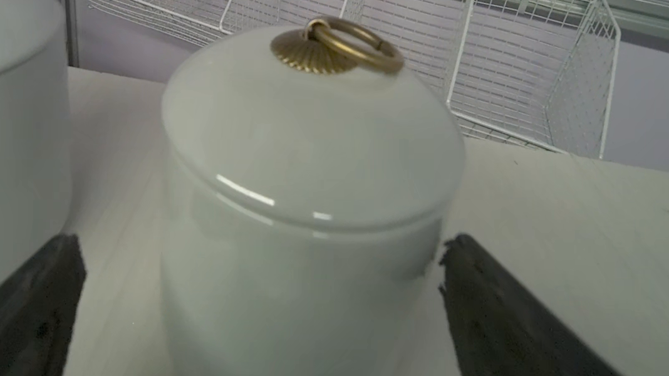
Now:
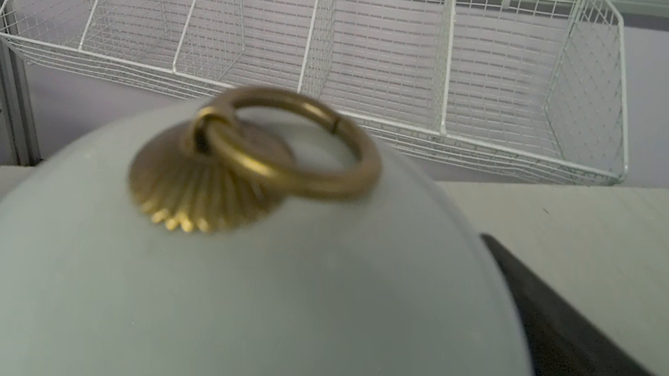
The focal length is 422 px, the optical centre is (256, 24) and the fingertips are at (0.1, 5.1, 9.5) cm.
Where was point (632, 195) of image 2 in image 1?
[588, 162]
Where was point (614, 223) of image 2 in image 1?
[567, 176]
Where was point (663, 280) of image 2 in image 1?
[592, 215]
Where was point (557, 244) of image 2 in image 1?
[517, 184]
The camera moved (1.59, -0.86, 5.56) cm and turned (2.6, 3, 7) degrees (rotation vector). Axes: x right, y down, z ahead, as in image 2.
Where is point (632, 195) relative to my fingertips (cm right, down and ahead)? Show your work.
In image 1: (588, 162)
Lens distortion: small
With the camera's turn undone = (588, 162) rotated by (-2.6, -3, -7) degrees = (573, 138)
Shift in x = 573 - 632 = -59 px
Pixels from centre = 573 - 256 = 317 px
Depth = (focal length * move right - pixels from centre * move ahead) / shift = (422 * 1.59 - 317 * 5.56) / (-59) = (670.98 - 1762.52) / (-59) = -1091.54 / (-59) = 18.5 cm
Right of the camera: about 16.5 cm
Down from the camera: about 7.0 cm
Offset = (right, down, depth) - fingertips = (16.5, 7.0, 18.5) - (0.1, 5.1, 9.5) = (16.4, 1.9, 9.0) cm
Would the fingertips close on that exact spot? no
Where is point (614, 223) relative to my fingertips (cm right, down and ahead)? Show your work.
In image 1: (567, 176)
Lens distortion: small
With the camera's turn undone = (567, 176) rotated by (-2.6, -3, -7) degrees = (555, 155)
Shift in y = 155 - 223 = -68 px
Pixels from centre = 155 - 24 = 131 px
Depth = (focal length * move down - pixels from centre * move ahead) / shift = (422 * (-0.86) - 131 * 5.56) / (-68) = (-362.92 - 728.36) / (-68) = -1091.28 / (-68) = 16.0 cm
Right of the camera: about 13.6 cm
Down from the camera: about 7.1 cm
Offset = (right, down, depth) - fingertips = (13.6, 7.1, 16.0) - (0.1, 5.1, 9.5) = (13.5, 2.0, 6.5) cm
Would the fingertips close on that exact spot? no
